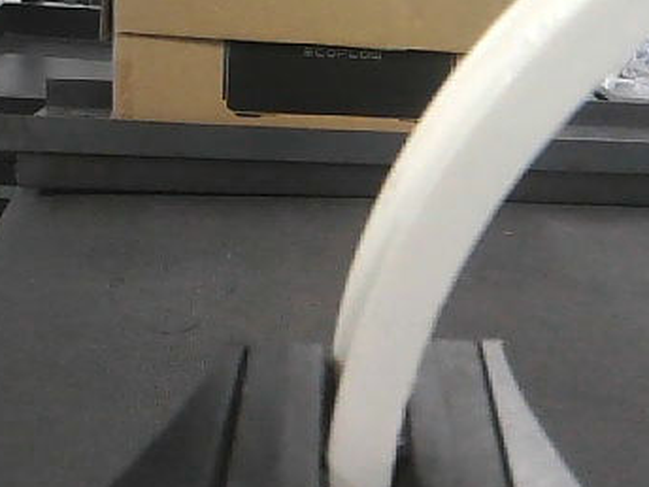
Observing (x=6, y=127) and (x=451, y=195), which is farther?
(x=6, y=127)

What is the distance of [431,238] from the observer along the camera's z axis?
85mm

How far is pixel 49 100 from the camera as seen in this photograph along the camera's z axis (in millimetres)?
1167

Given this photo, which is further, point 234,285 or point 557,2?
point 234,285

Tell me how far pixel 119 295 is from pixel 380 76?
1.173 ft

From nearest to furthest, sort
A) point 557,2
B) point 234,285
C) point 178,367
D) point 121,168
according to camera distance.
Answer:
point 557,2 < point 178,367 < point 234,285 < point 121,168

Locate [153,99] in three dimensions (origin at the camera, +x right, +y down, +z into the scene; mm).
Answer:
(-172, -145, 935)

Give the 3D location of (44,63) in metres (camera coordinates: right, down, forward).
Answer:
(-0.475, -0.306, 1.575)

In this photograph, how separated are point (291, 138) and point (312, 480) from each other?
0.868m

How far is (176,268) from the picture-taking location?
82.6 centimetres

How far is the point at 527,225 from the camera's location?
37.84 inches

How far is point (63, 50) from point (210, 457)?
5.501 ft

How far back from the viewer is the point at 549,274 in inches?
33.96

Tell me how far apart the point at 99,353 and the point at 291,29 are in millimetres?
390

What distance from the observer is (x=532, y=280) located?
85.2cm

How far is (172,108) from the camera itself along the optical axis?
0.941 m

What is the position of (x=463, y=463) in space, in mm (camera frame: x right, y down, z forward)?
(13, 20, 87)

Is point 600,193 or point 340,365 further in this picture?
point 600,193

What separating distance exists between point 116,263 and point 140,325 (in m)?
0.107

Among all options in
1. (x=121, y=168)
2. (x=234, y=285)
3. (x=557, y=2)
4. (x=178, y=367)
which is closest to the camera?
(x=557, y=2)

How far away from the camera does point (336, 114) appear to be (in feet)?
3.165

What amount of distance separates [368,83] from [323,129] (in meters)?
0.069

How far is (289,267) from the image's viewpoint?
0.844 m
